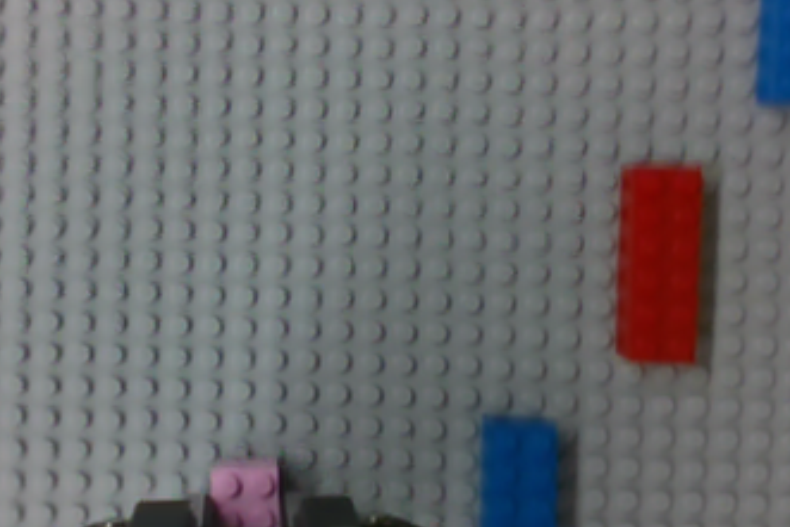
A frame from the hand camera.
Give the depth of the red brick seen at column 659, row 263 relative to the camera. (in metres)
Approximately 0.250 m.
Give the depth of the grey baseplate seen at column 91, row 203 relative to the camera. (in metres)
Approximately 0.259 m.
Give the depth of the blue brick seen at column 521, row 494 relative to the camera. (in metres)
Approximately 0.253 m.
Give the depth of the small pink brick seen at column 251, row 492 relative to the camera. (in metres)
Approximately 0.246 m.
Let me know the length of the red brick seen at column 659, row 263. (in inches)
It's about 1.8 in long.
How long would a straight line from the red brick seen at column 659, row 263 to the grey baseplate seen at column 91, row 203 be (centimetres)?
About 13.4 cm.
